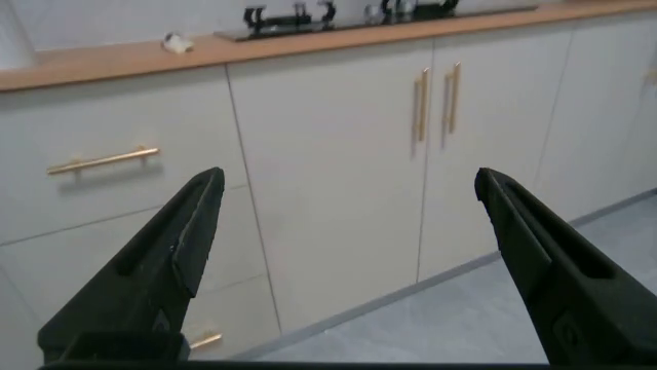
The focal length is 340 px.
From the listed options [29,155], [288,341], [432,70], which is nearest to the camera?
[29,155]

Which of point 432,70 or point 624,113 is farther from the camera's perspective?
point 624,113

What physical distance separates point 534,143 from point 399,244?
1.674 ft

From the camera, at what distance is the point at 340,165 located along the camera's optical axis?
74.7 centimetres

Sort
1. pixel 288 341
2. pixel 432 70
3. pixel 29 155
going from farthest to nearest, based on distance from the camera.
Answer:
pixel 288 341
pixel 432 70
pixel 29 155

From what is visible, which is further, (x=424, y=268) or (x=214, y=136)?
(x=424, y=268)

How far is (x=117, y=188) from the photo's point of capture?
0.566 meters

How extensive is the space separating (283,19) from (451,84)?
0.437m

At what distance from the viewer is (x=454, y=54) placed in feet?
2.373

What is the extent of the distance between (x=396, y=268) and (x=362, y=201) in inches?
12.39

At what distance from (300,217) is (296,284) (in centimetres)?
20.6

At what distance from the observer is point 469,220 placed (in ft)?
3.460

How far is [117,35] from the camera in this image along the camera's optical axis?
3.096 ft

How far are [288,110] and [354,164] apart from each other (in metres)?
0.209

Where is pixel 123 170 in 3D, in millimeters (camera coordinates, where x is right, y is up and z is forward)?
(-339, 22, 558)

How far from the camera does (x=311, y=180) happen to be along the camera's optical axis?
732mm

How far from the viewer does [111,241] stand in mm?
602

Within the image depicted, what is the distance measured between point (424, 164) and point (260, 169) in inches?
16.78

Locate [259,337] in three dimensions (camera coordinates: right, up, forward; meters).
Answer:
(-0.180, -0.416, 0.900)

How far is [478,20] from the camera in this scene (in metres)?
0.724

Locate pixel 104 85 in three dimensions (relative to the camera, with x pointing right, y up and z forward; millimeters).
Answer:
(-327, 144, 490)

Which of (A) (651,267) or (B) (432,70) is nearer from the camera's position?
(B) (432,70)

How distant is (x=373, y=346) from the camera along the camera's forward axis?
36.52 inches
